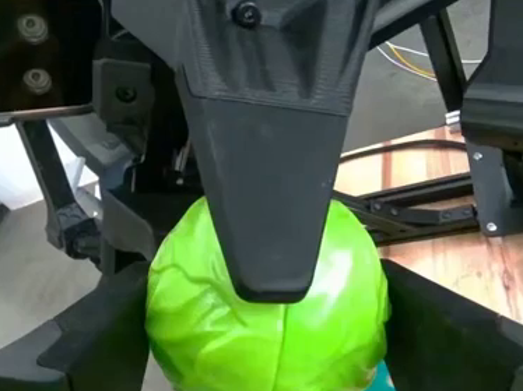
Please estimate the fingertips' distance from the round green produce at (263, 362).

2.9 cm in a straight line.

